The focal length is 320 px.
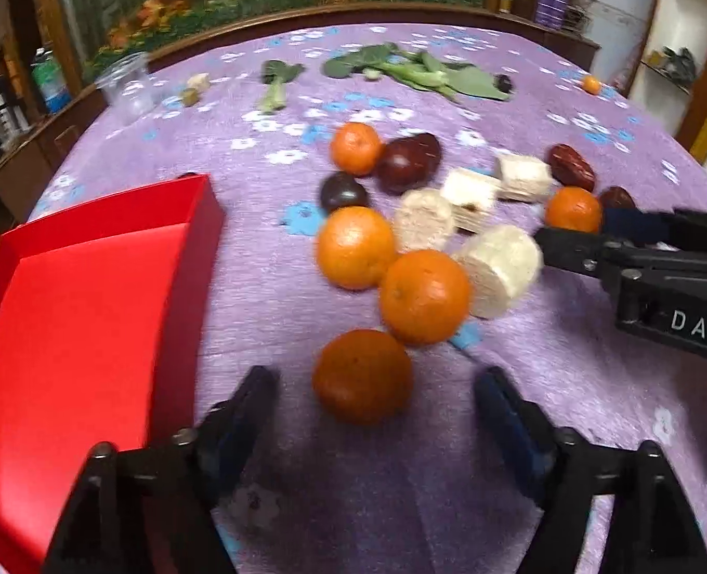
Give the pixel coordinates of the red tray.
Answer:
(66, 324)

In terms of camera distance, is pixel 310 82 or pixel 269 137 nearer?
pixel 269 137

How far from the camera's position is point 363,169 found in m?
0.177

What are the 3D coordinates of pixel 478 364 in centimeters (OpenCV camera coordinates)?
(5.1, 3.2, 12.1)

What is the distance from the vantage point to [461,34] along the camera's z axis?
17.65 inches

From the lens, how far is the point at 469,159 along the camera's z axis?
0.196m

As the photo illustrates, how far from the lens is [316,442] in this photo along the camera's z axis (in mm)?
109

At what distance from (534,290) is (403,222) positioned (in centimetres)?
7.2

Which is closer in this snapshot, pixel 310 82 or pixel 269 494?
pixel 269 494

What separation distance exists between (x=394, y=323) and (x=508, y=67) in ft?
1.472

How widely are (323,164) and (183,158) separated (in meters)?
0.130

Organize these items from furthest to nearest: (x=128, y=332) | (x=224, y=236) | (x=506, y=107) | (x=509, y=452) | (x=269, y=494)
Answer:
(x=506, y=107)
(x=224, y=236)
(x=128, y=332)
(x=269, y=494)
(x=509, y=452)

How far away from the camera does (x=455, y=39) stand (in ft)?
1.372

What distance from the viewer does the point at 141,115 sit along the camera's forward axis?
1.019 ft

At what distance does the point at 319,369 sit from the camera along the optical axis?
0.104m

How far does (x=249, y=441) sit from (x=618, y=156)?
365 mm

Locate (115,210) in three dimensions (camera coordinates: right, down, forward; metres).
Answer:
(-0.152, -0.047, 0.157)

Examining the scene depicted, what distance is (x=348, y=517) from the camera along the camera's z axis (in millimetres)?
92
